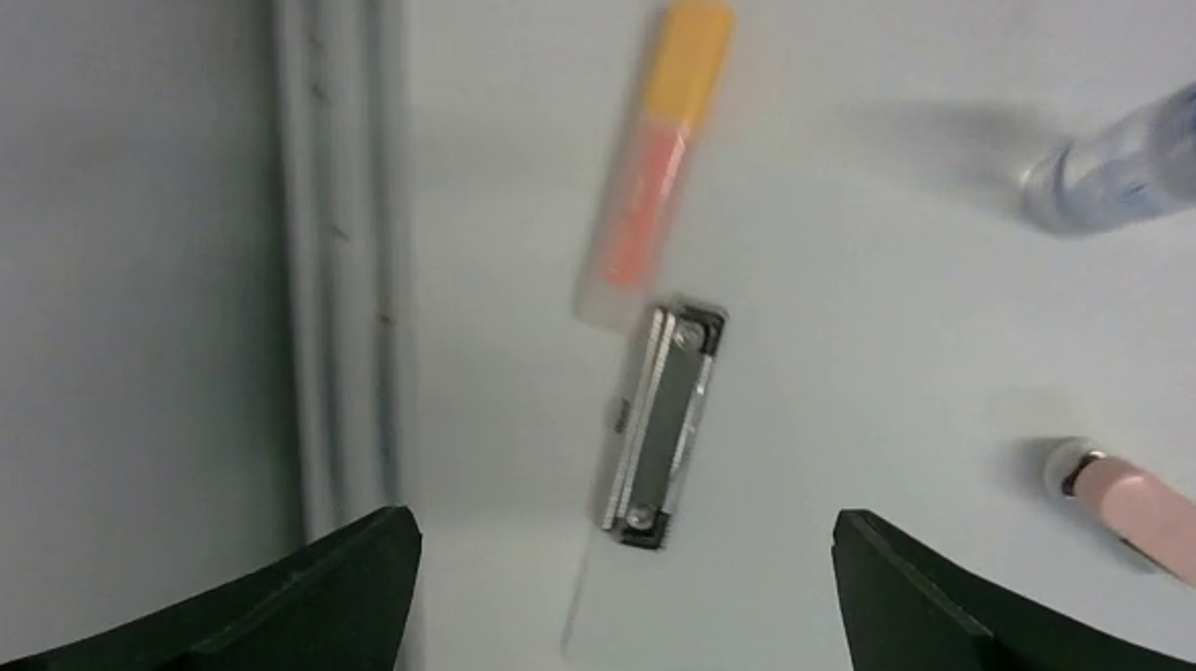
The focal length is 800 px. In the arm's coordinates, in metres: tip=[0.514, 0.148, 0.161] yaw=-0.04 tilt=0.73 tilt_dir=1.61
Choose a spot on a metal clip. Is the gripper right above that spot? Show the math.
Metal clip: at (659, 426)
Going straight down, the gripper lands at: (667, 418)
Error right in the image ≈ -0.003 m
Error up in the image ≈ -0.003 m
Image right, in the arm's axes = (cos(yaw), sin(yaw)) = (cos(-0.04), sin(-0.04)) = (0.999, -0.040)
Image up, in the arm's axes = (-sin(yaw), cos(yaw)) = (0.040, 0.999)
Move = error right · image right + error up · image up = -0.003 · (0.999, -0.040) + (-0.003) · (0.040, 0.999) = (-0.003, -0.003) m
New position = tip + move = (0.514, 0.148) + (-0.003, -0.003) = (0.511, 0.145) m
Length of the move = √((-0.003)² + (-0.003)²) = 0.004 m
Lined up (within 0.02 m)? 0.004 < 0.02, so yes
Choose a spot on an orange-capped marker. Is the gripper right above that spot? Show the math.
Orange-capped marker: at (653, 165)
Going straight down, the gripper lands at: (667, 418)
Error right in the image ≈ -0.005 m
Error up in the image ≈ 0.091 m
Image right, in the arm's axes = (cos(yaw), sin(yaw)) = (cos(-0.04), sin(-0.04)) = (0.999, -0.040)
Image up, in the arm's axes = (-sin(yaw), cos(yaw)) = (0.040, 0.999)
Move = error right · image right + error up · image up = -0.005 · (0.999, -0.040) + 0.091 · (0.040, 0.999) = (-0.001, 0.091) m
New position = tip + move = (0.514, 0.148) + (-0.001, 0.091) = (0.513, 0.239) m
Length of the move = √((-0.001)² + 0.091²) = 0.091 m
Lined up (within 0.02 m)? 0.091 ≥ 0.02, so no
